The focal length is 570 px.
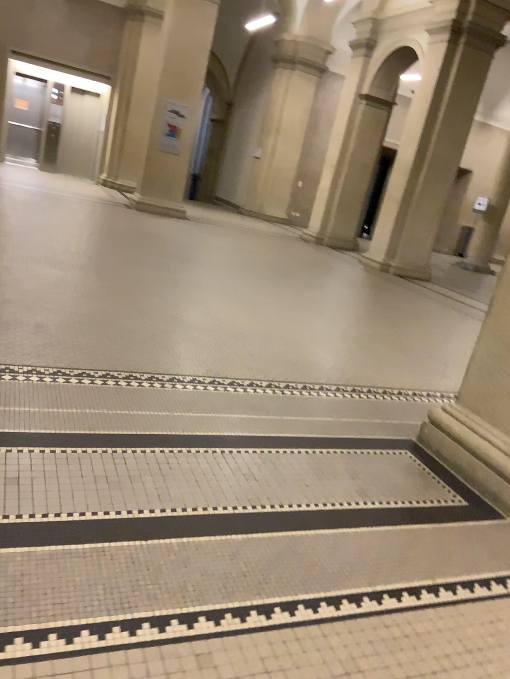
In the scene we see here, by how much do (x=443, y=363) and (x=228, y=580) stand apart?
3554 millimetres

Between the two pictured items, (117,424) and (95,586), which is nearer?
(95,586)

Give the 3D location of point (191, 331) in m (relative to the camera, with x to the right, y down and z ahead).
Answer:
(-0.46, 0.00, 4.15)

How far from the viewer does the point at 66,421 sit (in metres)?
2.49

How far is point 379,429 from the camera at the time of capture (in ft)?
10.6

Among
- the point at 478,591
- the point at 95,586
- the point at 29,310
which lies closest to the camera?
the point at 95,586

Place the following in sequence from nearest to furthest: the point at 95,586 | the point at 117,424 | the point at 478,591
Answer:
the point at 95,586 → the point at 478,591 → the point at 117,424

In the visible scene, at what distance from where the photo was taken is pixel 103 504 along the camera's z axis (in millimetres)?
1981

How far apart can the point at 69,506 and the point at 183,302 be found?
9.90 feet

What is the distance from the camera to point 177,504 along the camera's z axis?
2086mm

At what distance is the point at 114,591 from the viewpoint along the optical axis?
1.61m

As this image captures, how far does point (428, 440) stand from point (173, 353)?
1.64 metres

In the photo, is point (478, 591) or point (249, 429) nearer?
point (478, 591)

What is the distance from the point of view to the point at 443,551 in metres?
2.18

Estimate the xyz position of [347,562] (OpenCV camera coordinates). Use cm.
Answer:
(33, 81, 199)

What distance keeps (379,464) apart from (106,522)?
145cm

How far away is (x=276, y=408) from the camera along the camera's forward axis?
3.18m

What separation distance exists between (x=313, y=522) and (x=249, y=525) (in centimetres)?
27

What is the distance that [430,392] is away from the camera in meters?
3.99

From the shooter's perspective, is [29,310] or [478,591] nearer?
[478,591]

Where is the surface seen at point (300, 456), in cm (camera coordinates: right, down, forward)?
(22, 59, 271)

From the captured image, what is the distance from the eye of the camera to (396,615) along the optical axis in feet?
5.86

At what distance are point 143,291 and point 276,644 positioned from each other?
3644 mm
